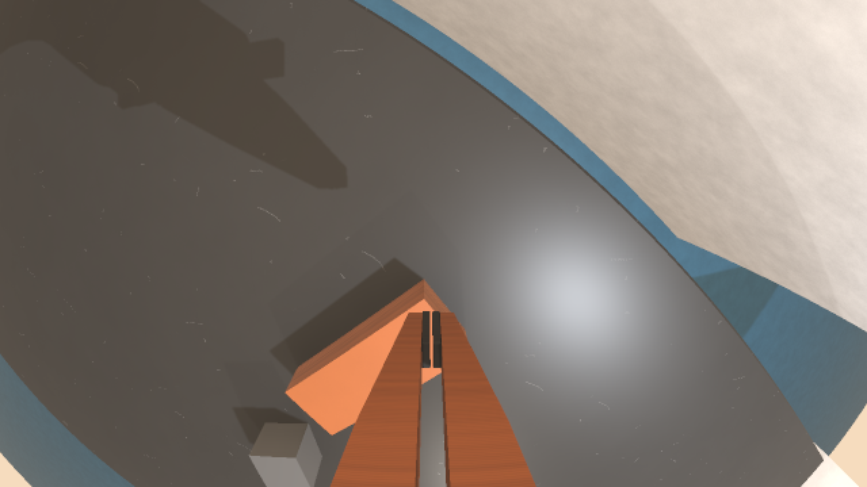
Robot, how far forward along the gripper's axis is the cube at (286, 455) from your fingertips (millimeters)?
42 millimeters
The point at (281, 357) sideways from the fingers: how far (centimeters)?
Left 9.4 centimeters
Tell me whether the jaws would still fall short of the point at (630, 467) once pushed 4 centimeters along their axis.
Yes
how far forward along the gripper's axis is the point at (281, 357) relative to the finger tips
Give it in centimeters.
7.6 centimeters
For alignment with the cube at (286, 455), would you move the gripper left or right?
Left
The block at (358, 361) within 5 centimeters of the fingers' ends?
No
